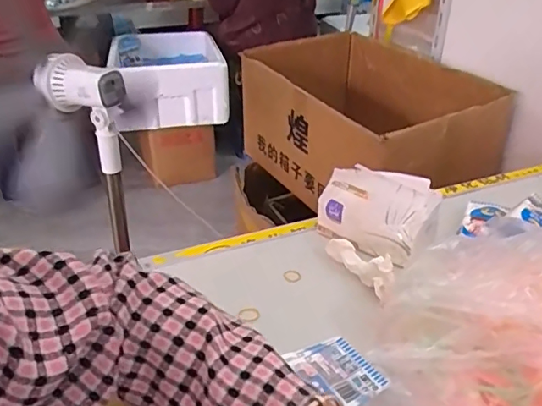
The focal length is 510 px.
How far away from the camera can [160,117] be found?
168.4 cm

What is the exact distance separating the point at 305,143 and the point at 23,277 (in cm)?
79.0

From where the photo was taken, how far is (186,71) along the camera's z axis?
5.476ft

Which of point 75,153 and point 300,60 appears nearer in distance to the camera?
point 75,153

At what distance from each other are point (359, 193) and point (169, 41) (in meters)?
1.56

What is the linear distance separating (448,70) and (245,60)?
0.44 meters

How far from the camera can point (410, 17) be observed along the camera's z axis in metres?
1.20

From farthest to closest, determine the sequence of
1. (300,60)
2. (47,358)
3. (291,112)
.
(300,60), (291,112), (47,358)

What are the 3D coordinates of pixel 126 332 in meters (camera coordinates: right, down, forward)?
(-0.092, 0.083, 0.328)

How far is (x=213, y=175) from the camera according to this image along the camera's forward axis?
212.6cm

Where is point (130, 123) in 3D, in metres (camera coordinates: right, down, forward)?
(-0.451, -0.255, 1.655)

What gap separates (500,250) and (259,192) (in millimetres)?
852

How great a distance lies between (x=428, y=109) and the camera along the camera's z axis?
116.3 centimetres

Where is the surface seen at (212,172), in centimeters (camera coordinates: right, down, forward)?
(-23.7, -12.3, 209.9)

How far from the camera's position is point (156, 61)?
6.159 ft

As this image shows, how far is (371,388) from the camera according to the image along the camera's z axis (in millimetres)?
428

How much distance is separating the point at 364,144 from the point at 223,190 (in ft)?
3.55

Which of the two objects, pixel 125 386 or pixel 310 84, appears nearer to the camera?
pixel 125 386

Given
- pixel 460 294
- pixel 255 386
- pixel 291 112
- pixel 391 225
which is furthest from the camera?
pixel 291 112

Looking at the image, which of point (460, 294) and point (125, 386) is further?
point (460, 294)

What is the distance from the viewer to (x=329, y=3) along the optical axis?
2.42 meters

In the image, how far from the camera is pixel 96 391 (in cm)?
30.3

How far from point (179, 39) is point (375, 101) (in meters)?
1.00
